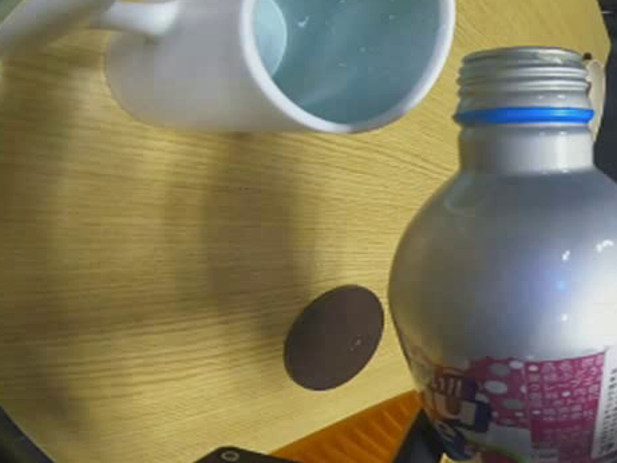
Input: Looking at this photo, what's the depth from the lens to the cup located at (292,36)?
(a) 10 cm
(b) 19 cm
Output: b
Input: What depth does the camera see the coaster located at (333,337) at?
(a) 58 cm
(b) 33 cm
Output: b
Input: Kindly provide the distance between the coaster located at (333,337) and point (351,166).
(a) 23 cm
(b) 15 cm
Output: b
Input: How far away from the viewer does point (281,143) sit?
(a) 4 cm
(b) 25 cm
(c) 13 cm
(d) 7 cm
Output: b
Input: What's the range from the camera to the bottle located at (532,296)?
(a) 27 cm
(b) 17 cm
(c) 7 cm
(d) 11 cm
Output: c
